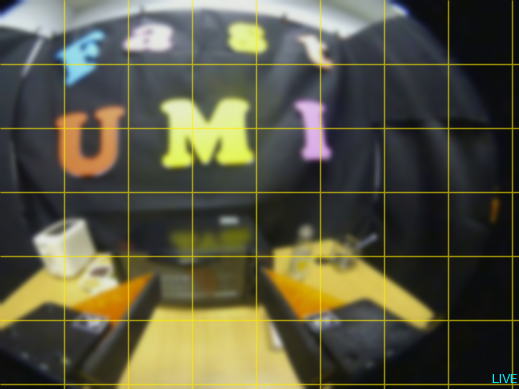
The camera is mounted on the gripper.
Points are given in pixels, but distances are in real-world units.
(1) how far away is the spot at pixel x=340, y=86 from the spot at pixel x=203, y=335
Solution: 45.8 inches
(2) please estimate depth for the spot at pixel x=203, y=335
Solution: 11.6 inches
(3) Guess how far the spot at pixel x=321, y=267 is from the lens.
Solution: 22.7 inches
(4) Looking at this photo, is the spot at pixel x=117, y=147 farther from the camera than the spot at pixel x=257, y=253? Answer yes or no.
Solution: yes
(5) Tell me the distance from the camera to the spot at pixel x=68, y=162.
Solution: 18.0 inches
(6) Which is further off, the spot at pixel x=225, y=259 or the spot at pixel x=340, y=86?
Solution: the spot at pixel x=340, y=86
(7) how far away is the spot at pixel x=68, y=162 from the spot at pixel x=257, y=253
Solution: 28.7 inches
